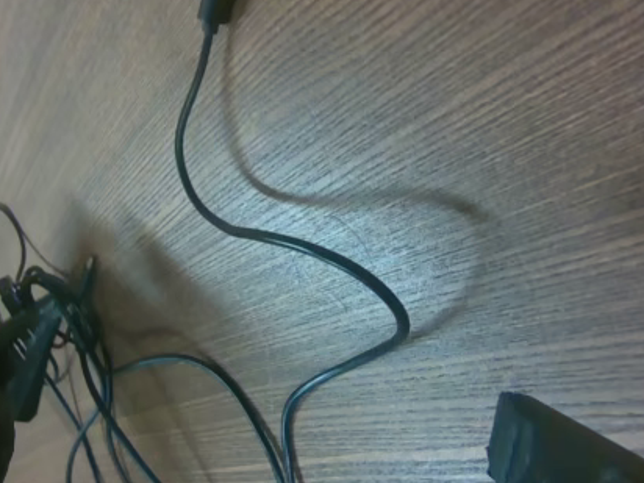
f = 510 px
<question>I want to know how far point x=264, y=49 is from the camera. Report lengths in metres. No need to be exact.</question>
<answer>Approx. 0.18 metres.</answer>
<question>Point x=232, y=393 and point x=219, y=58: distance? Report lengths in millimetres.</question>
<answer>Approx. 147 millimetres.</answer>
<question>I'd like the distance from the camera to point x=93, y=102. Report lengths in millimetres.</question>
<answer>Approx. 271 millimetres.</answer>
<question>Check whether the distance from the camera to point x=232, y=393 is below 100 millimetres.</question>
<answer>No.</answer>
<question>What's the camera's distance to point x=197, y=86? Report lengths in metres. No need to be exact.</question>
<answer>Approx. 0.20 metres.</answer>
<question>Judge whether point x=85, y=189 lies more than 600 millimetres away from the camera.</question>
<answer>No.</answer>
